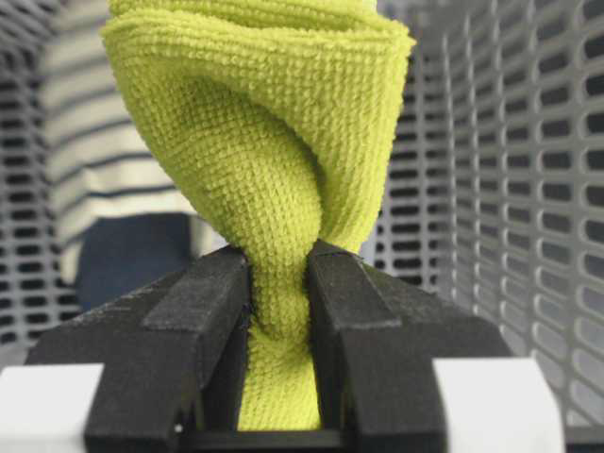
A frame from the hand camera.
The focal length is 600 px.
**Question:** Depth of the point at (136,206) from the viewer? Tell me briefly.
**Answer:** Close to 35.5 cm.

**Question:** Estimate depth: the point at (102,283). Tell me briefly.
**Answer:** Around 36.3 cm.

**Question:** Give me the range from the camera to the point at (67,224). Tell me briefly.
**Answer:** About 36.8 cm.

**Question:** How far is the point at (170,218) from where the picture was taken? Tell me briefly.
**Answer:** Estimated at 36.0 cm.

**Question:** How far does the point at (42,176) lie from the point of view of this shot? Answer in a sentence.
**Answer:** Its depth is about 43.6 cm.

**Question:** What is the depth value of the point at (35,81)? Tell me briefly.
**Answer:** About 43.0 cm.

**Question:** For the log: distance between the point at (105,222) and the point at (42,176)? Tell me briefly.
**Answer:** About 10.8 cm apart.

